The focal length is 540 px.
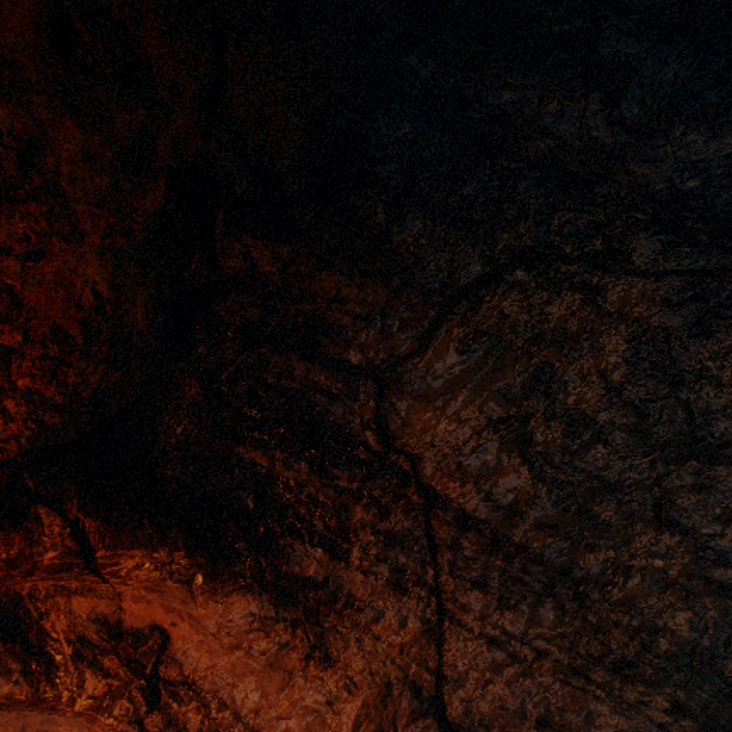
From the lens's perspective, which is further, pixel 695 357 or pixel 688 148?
pixel 688 148

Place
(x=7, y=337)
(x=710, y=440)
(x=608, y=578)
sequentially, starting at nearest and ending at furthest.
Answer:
(x=7, y=337)
(x=710, y=440)
(x=608, y=578)

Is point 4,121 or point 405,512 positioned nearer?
point 4,121

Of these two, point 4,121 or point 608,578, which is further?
point 608,578

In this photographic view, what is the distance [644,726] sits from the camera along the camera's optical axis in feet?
10.2

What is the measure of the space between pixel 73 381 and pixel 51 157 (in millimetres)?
1063

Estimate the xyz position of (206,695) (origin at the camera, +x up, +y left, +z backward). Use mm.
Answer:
(-2123, 1029, -3289)

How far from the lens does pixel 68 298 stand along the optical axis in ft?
7.95

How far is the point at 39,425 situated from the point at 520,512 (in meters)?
2.65

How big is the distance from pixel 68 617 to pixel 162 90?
9.91ft

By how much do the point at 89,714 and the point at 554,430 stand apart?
329cm

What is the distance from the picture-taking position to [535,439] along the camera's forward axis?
127 inches

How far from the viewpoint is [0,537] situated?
2.47 metres

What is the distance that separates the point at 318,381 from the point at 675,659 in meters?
2.61

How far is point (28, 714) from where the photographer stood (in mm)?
3424

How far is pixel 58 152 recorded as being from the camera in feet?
6.87

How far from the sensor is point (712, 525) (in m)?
2.96

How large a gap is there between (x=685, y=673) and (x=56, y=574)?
3600mm

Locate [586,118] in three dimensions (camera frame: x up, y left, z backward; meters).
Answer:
(1.49, -1.33, -3.52)

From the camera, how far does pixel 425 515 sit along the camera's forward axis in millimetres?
3351

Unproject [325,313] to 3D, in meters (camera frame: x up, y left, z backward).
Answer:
(0.32, 0.26, -3.41)

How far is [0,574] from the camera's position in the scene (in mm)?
2712

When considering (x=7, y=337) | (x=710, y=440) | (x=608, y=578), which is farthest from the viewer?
(x=608, y=578)
